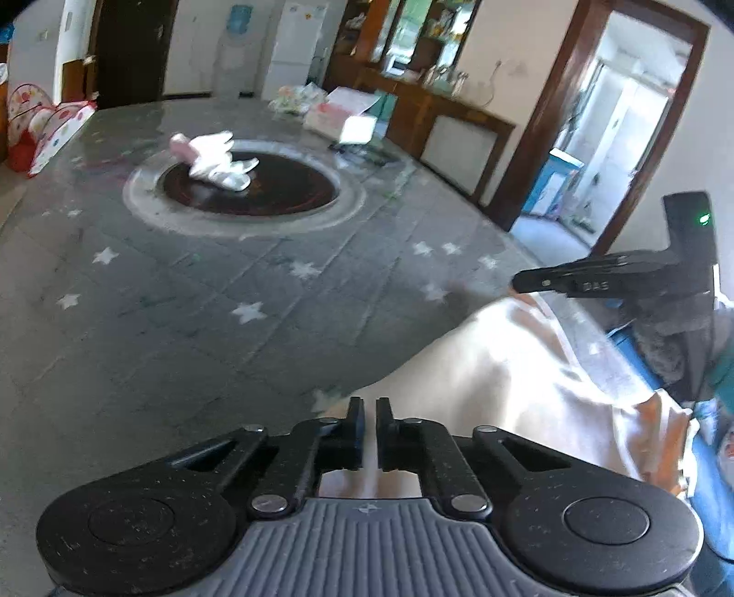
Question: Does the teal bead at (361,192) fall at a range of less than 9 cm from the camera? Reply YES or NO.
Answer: I can't see the teal bead here.

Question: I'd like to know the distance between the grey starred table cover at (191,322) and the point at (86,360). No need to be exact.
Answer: approximately 8 cm

